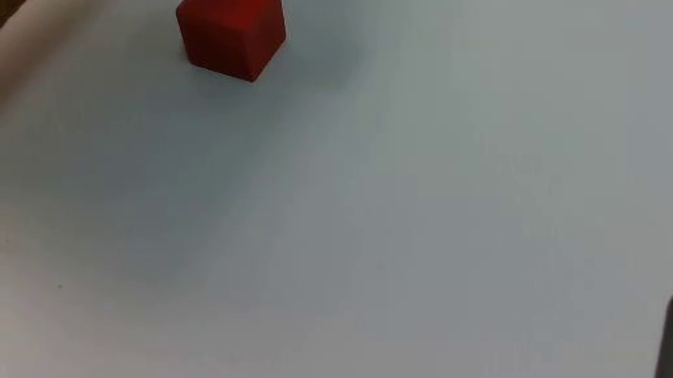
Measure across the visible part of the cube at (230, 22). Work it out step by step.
Real size ≈ 7.6 cm
Edges: (178, 8), (285, 37)
Size in pixels = √((285 − 178)² + (37 − 8)²) = 111 px
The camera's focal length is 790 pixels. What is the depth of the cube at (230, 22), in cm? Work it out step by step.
Depth = focal length × real size ÷ size in pixels = 790 × 7.6 ÷ 111 = 54.1 cm
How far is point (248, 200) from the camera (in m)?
0.465
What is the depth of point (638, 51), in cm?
55.7
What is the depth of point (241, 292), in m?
0.425
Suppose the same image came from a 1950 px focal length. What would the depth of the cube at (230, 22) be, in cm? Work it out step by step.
Depth = focal length × real size ÷ size in pixels = 1950 × 7.6 ÷ 111 = 133.5 cm
